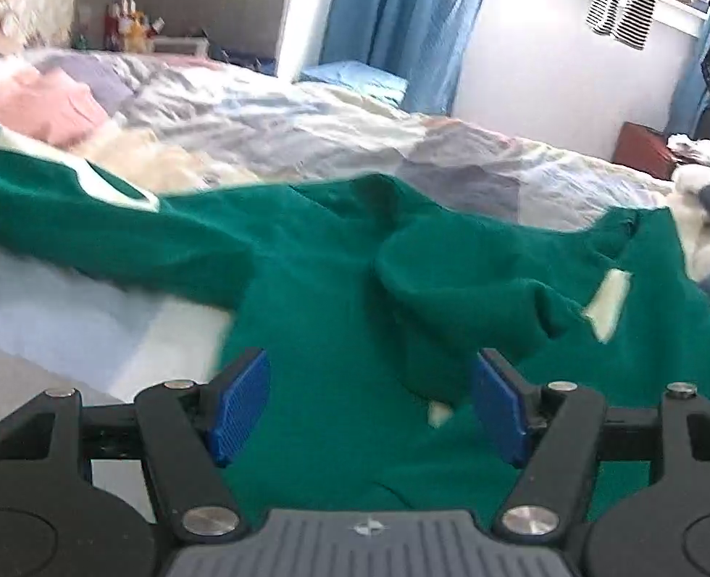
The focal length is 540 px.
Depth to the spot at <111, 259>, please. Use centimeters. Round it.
43
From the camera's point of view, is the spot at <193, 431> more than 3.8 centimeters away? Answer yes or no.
yes
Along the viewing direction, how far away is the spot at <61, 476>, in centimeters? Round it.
7
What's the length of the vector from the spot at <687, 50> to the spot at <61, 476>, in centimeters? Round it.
270
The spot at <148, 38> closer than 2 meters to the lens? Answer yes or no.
yes
